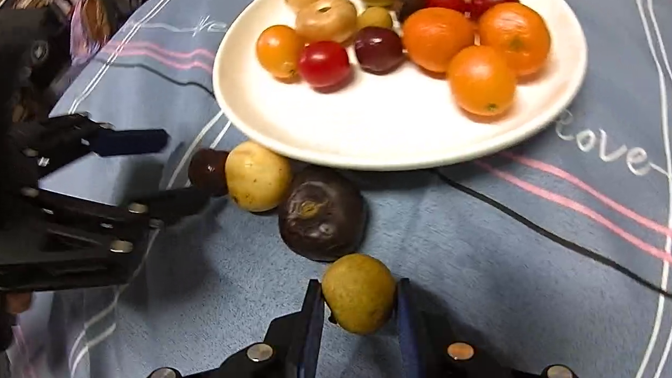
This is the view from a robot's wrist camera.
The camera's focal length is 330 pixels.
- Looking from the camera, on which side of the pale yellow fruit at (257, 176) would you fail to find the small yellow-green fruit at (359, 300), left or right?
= left
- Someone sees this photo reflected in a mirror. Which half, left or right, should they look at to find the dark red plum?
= right
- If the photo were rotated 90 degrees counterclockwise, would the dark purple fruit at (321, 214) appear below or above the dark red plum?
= above
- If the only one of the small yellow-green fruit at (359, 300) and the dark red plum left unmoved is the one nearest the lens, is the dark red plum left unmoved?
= no
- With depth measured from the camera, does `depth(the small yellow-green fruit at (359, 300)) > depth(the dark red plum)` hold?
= no
